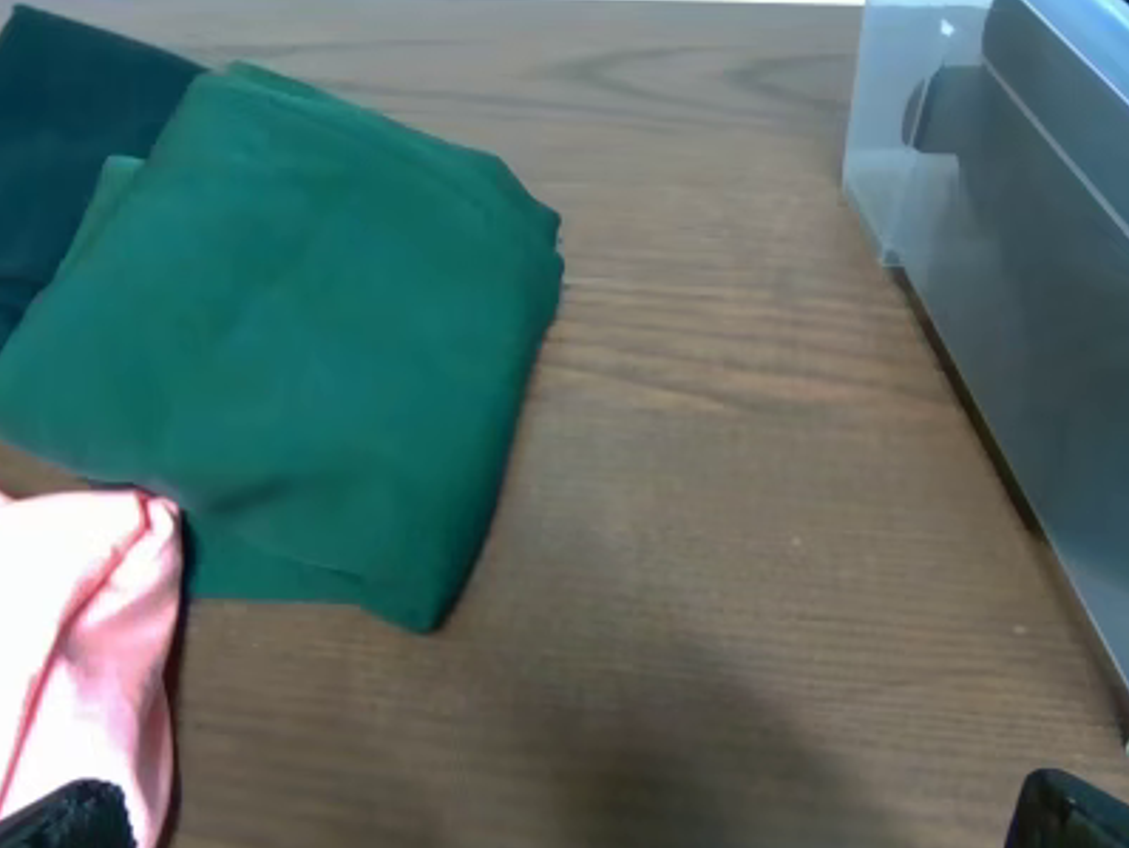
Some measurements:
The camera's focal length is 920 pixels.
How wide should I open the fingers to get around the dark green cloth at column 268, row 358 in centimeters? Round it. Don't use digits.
Thirteen centimetres
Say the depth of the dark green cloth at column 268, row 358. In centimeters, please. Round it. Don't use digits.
Twenty-four centimetres
